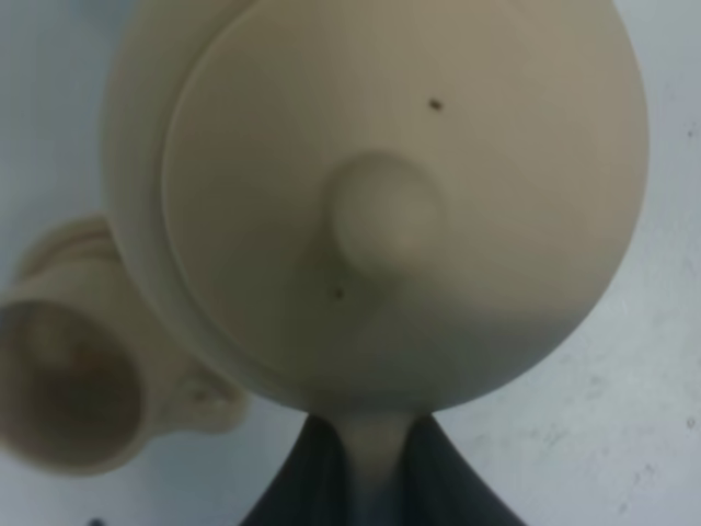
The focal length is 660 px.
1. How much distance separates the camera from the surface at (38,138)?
I'd estimate 21.8 centimetres.
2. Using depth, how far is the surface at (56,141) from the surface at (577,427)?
Just about 19.5 centimetres.
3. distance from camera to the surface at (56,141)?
It's about 21.8 centimetres away.
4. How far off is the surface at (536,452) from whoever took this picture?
22.7 centimetres.
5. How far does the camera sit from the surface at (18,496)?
Approximately 23.4 centimetres.
